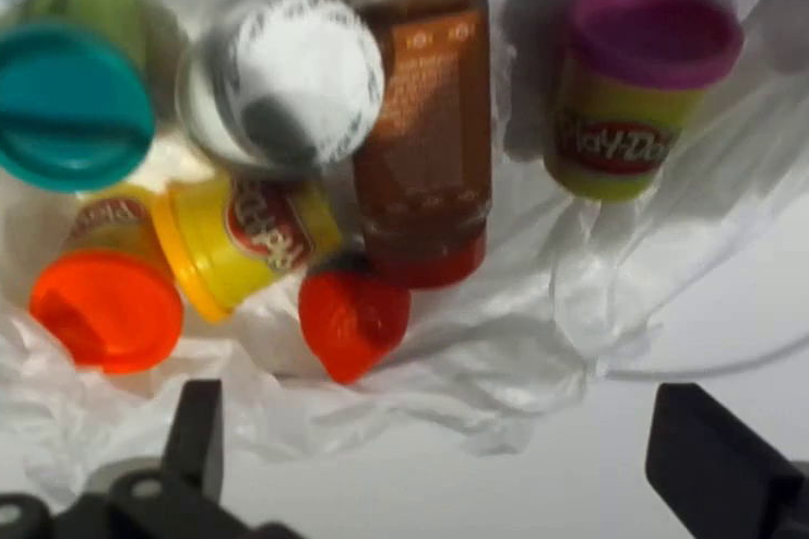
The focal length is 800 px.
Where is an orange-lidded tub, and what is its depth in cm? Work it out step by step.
Location: (109, 310)
Edge pixels: (80, 210), (123, 372)
Apparent size = √((123 - 80)² + (372 - 210)²) = 168 px
Physical size ≈ 5.8 cm
Depth = focal length × physical size / apparent size = 800 × 5.8 / 168 = 27.6 cm
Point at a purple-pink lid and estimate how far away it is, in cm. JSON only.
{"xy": [651, 38], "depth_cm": 23.4}
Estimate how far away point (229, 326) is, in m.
0.329
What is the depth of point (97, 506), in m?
0.116
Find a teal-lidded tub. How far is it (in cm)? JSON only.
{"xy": [60, 108], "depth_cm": 22.2}
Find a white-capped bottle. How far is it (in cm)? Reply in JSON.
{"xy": [300, 81], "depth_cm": 19.0}
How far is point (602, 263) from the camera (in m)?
0.316
